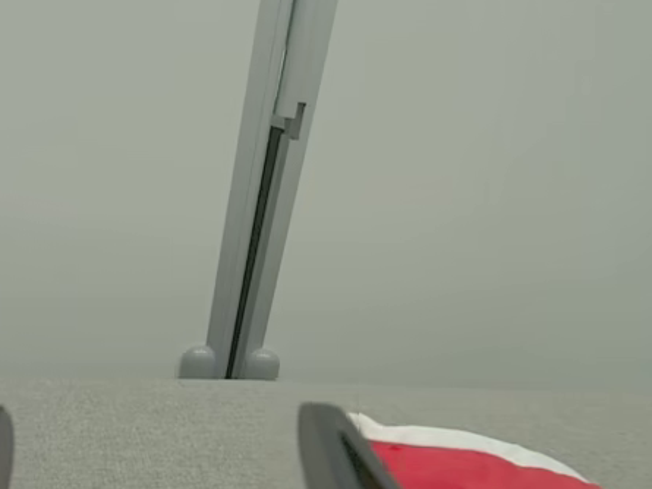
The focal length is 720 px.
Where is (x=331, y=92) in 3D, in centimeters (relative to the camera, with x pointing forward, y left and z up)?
(73.6, -0.1, 14.1)

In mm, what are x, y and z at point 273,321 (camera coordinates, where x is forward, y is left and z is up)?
(797, 57, -83)

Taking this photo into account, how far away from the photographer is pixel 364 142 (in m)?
0.764

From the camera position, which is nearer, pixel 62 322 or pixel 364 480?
pixel 364 480

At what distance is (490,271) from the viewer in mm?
864

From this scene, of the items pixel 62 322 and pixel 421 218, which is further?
pixel 421 218

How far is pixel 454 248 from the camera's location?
33.00 inches

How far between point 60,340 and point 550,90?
55.4 cm

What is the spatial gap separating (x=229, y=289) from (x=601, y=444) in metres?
0.416

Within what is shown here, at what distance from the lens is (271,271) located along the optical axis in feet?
2.549

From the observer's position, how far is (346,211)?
0.781 metres

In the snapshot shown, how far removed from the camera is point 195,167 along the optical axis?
2.332ft

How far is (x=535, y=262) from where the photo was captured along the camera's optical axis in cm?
87.9

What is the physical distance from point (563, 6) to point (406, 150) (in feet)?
0.626

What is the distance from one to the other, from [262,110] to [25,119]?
22.1 cm

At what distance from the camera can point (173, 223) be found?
0.720 m

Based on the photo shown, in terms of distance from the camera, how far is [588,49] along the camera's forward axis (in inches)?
31.93

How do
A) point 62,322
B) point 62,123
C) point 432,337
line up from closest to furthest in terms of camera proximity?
point 62,123
point 62,322
point 432,337

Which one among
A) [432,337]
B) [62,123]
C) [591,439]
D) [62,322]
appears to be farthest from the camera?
[432,337]

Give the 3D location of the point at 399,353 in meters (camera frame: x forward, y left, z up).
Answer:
(0.864, -0.083, -0.127)

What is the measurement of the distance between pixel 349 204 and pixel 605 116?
279 millimetres

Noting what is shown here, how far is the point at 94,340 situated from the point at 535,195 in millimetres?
494

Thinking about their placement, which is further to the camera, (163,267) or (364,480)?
(163,267)
